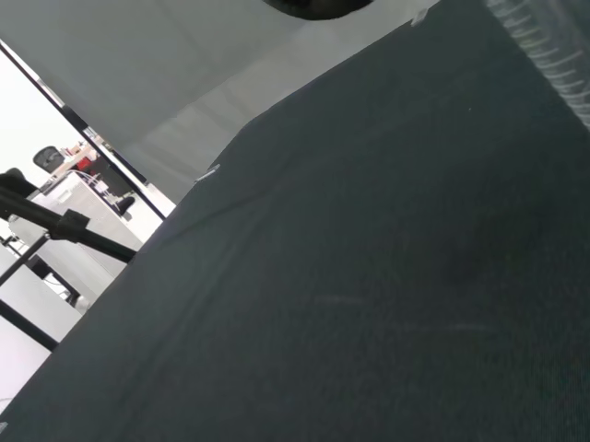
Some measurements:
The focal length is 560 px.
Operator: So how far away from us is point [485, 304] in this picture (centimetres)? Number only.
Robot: 22.8
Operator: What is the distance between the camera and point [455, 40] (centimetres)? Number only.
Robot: 53.5
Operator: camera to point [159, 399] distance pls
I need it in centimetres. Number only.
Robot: 34.7
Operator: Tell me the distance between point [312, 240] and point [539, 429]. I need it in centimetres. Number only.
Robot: 23.0
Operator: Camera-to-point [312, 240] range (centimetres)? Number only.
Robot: 38.6
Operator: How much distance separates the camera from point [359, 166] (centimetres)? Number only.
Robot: 44.0
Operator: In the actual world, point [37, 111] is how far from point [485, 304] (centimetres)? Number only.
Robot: 775.9
